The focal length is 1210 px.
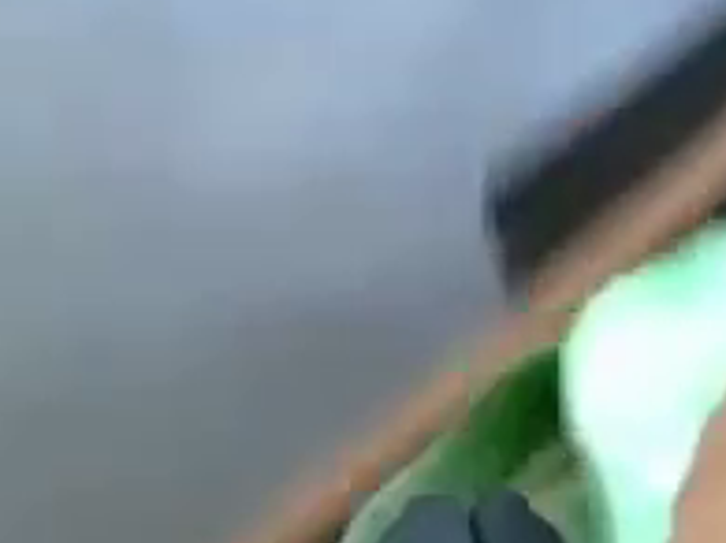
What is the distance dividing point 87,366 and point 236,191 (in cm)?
24.5

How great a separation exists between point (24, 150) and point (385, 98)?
425 mm

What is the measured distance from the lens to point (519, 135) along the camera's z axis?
1.27 metres

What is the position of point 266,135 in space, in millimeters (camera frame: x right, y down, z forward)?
(-107, -147, 1336)

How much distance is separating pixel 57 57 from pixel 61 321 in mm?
349

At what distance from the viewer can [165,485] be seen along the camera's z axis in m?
1.18

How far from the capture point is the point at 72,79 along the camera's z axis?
1431mm

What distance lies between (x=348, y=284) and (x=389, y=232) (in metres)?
0.07

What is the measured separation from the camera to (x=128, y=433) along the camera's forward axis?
3.989ft

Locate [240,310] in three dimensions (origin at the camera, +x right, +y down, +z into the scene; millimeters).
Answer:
(-127, 42, 1247)

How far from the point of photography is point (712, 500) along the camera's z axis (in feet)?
0.90

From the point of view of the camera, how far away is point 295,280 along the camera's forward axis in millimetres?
1249

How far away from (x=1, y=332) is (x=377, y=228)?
42.3cm

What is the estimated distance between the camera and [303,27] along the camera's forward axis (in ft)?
4.56

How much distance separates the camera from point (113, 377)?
1.25 m

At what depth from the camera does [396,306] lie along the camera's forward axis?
121.0 centimetres

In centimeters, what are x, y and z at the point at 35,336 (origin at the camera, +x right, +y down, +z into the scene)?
(-35.1, 7.1, 128.9)

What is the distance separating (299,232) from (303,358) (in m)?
0.14
